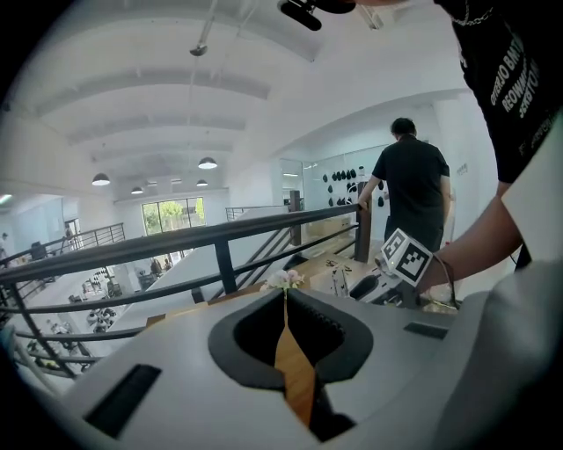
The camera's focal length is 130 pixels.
[request] What is the distance between the camera and the spot at 161,263?
[reply] about 16.5 feet
[request] what depth is the spot at 177,272 at
[reply] about 5.1 feet
[request] Which is the far one, the spot at 369,286 or the spot at 311,117?
[reply] the spot at 311,117
[request] Please report the distance between the lens and the spot at 277,233.
[reply] about 8.1 feet
[request] How much farther than the spot at 402,241 is the spot at 395,153 from the camera?
[reply] about 1.8 feet
[request] Next, the distance between the spot at 177,272 and the spot at 277,233.
[reply] about 5.8 feet
[request] What's the spatial distance between the spot at 402,241 and the spot at 311,117?
[reply] about 8.0 feet
[request] Between the spot at 395,153 and the spot at 369,286, what's the distance?
[reply] about 3.4 feet
